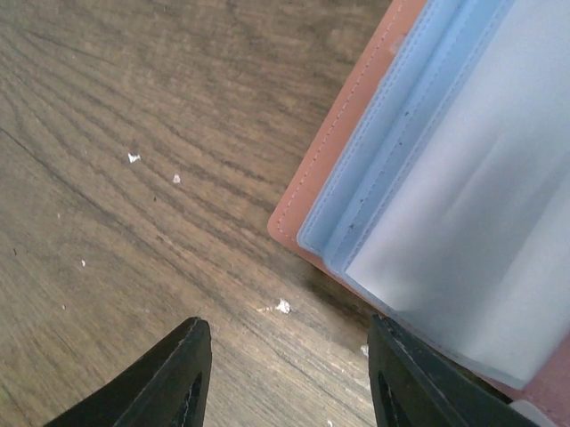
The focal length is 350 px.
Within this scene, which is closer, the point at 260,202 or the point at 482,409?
the point at 482,409

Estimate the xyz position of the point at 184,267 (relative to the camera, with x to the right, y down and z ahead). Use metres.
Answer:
(-0.041, 0.023, 0.145)

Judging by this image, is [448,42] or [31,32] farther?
[31,32]

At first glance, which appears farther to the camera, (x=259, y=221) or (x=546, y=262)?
(x=259, y=221)

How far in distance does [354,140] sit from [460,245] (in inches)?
1.54

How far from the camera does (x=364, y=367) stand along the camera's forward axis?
0.372 ft

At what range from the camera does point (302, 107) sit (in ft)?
0.398

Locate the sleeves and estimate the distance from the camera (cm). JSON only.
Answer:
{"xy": [464, 178], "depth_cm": 8.5}

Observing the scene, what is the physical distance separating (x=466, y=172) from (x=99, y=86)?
165 mm

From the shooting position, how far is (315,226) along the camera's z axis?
10.1 centimetres

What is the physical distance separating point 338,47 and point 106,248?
5.36 inches

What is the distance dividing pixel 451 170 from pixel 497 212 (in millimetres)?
15

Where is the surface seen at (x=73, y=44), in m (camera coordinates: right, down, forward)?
(-0.106, -0.085, 0.174)

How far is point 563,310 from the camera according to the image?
0.082m

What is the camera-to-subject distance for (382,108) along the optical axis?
9.3cm

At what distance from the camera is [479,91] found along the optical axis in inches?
3.34

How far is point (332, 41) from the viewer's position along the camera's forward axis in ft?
0.382

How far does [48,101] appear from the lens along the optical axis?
0.183 metres
